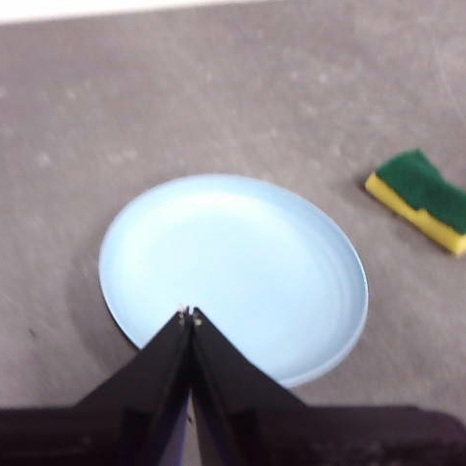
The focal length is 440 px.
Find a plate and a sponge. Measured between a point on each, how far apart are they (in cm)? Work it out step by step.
Plate: pixel (233, 274), depth: about 35.4 cm
Sponge: pixel (433, 199), depth: about 39.4 cm
Gap across the image: about 19.2 cm
Depth gap = 39.4 - 35.4 = 4.0 cm
Distance = sqrt(gap across the image^2 + depth gap^2) = sqrt(19.2^2 + 4.0^2) = 19.6 cm
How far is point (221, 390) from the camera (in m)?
0.08
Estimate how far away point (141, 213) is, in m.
0.37
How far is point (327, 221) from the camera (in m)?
0.37
